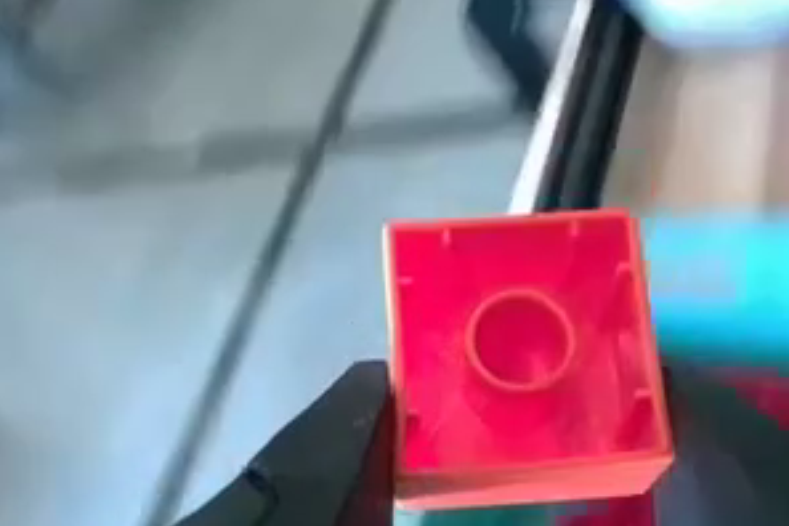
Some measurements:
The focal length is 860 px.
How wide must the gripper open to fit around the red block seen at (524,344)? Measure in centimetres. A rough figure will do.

About 3 centimeters.

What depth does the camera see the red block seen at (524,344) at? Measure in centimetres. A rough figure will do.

Close to 10 centimeters.

